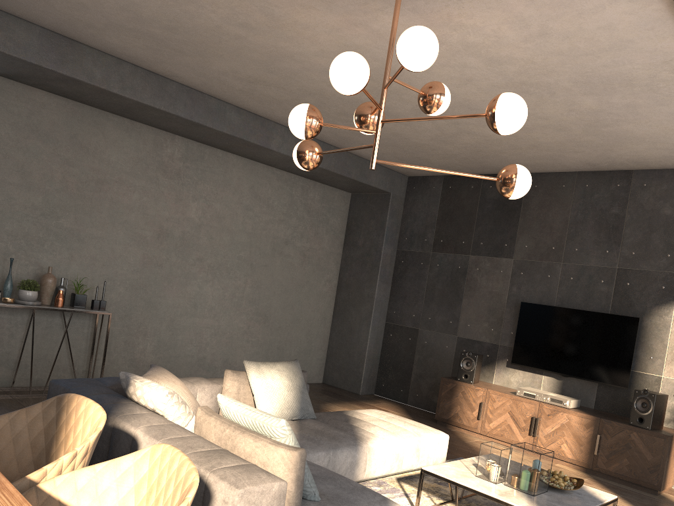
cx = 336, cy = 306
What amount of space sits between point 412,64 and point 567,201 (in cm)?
447

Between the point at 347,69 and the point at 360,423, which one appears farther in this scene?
the point at 360,423

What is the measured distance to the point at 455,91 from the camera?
4.58 metres

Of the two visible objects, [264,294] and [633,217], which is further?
[264,294]

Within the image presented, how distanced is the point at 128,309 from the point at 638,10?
515cm

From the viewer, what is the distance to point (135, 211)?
19.9 feet

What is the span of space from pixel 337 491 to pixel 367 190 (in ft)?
18.2

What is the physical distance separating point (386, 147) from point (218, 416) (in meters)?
4.59

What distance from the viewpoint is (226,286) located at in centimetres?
699

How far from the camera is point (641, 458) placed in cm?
524

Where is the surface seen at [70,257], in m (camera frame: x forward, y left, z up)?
(5.66, 2.59, 0.47)

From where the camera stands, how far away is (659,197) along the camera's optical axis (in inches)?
228

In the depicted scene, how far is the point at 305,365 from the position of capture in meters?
8.12

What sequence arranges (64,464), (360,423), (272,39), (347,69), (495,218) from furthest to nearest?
1. (495,218)
2. (360,423)
3. (272,39)
4. (347,69)
5. (64,464)

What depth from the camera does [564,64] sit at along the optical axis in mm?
3796

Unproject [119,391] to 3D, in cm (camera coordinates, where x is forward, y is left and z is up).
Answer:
(361, 135, -53)

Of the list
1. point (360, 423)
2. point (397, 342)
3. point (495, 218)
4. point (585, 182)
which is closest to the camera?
point (360, 423)

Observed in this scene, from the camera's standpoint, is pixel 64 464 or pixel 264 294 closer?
pixel 64 464

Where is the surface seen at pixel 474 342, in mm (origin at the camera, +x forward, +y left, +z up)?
(7087, -1681, -438)

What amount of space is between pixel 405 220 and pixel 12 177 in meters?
4.74

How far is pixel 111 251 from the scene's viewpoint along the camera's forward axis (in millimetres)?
5936

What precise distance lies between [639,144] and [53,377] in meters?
5.89

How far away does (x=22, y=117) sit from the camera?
17.0 feet
